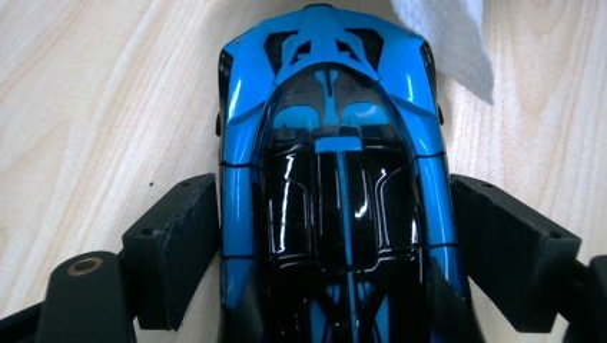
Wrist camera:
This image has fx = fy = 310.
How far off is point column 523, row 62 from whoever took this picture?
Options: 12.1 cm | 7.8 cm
12.1 cm
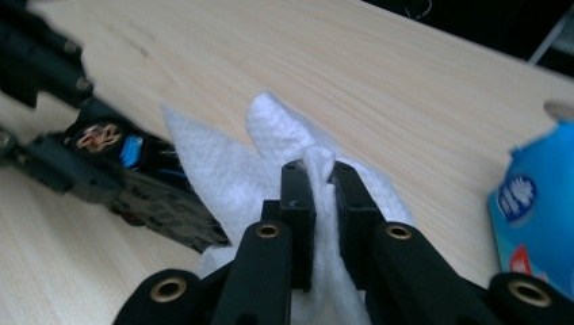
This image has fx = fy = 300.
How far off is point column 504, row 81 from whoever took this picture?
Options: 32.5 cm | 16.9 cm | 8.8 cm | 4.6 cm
32.5 cm
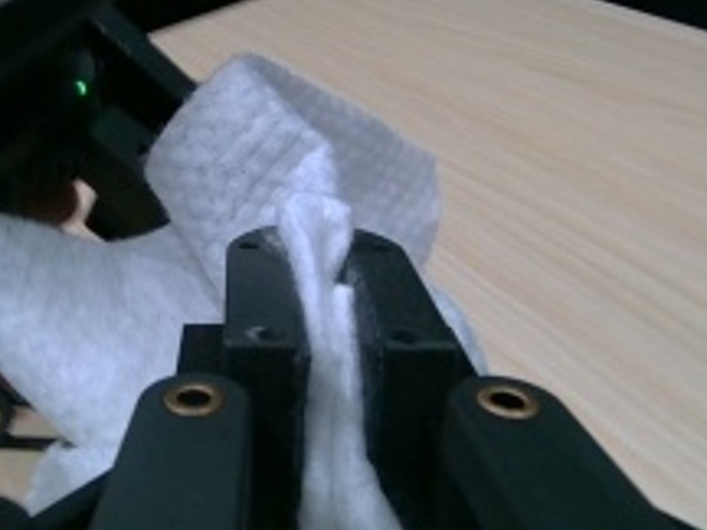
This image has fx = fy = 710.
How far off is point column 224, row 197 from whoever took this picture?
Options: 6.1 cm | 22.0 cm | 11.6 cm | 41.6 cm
11.6 cm
